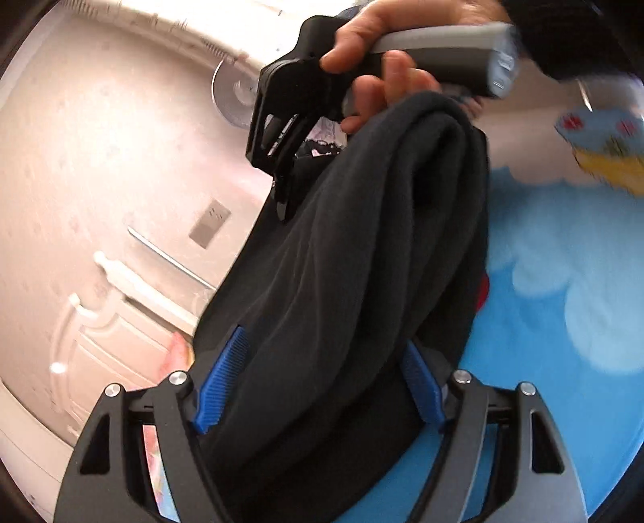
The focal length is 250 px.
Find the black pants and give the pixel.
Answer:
(354,257)

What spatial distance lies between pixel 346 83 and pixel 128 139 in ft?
3.331

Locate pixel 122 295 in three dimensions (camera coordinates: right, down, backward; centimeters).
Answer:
(-80.4, 12.1, -76.2)

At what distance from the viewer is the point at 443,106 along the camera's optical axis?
86mm

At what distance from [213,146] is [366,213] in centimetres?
94.5

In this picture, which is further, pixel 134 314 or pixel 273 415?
pixel 134 314

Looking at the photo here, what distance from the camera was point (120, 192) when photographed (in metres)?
0.716

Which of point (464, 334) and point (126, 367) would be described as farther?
point (126, 367)

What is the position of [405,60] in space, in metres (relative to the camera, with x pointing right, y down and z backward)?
(0.046, -0.114, -0.097)

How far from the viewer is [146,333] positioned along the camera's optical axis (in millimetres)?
832

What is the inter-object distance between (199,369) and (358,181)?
0.088 meters

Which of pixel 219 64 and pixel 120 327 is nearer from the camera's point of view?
pixel 219 64

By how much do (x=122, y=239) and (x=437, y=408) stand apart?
1.105 meters

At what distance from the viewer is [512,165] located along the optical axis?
0.160m

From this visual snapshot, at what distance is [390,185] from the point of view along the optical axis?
3.28 inches

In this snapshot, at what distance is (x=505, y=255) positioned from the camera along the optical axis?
0.433ft

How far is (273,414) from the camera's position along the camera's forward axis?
0.279ft

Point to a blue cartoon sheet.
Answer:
(564, 281)

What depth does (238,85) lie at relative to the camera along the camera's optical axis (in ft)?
1.901
